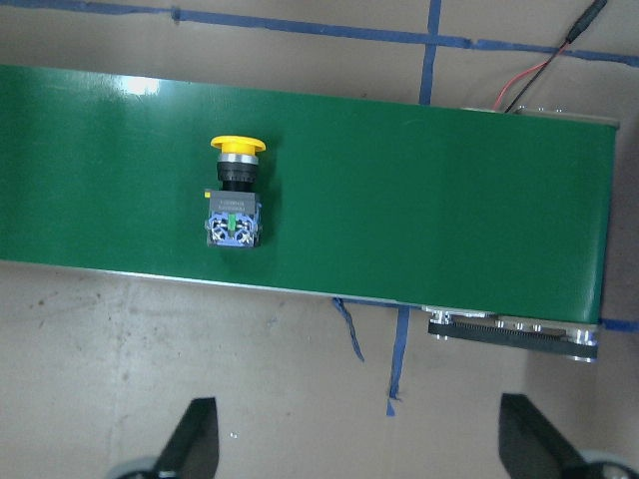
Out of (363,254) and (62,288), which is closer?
(363,254)

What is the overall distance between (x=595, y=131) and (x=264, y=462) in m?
0.39

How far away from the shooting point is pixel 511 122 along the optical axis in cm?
34.8

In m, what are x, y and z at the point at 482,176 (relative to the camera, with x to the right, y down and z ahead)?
(0.119, -0.046, 0.348)

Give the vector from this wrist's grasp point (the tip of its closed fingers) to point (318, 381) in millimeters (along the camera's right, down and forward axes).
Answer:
(-18, 72, 261)

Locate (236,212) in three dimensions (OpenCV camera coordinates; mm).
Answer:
(-63, -17, 324)

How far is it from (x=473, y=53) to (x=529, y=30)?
2.18 inches

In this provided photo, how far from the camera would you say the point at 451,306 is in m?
0.34

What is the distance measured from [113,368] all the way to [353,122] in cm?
30.9

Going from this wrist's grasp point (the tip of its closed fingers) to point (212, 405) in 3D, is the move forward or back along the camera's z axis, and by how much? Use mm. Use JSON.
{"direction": "back", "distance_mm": 18}

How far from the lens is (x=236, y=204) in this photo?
12.73 inches

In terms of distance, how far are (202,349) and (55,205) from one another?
173 mm

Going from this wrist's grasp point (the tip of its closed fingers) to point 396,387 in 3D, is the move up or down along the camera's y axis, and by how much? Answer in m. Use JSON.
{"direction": "down", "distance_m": 0.077}

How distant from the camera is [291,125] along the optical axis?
35.1 centimetres

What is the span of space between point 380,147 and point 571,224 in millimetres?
155

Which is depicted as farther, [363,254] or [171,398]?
[171,398]

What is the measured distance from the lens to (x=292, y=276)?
0.35 m

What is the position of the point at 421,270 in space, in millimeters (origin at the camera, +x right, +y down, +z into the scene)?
(72, 26, 347)

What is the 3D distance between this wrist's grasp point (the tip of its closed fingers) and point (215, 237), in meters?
0.20

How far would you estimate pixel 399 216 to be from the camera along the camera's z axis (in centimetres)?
34.9

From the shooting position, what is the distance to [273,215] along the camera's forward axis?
0.35m

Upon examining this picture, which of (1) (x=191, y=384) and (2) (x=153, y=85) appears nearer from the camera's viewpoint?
(2) (x=153, y=85)

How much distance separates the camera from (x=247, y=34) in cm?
42.3

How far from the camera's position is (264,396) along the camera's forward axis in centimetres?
42.1

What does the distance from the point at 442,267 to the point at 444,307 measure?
0.098 feet
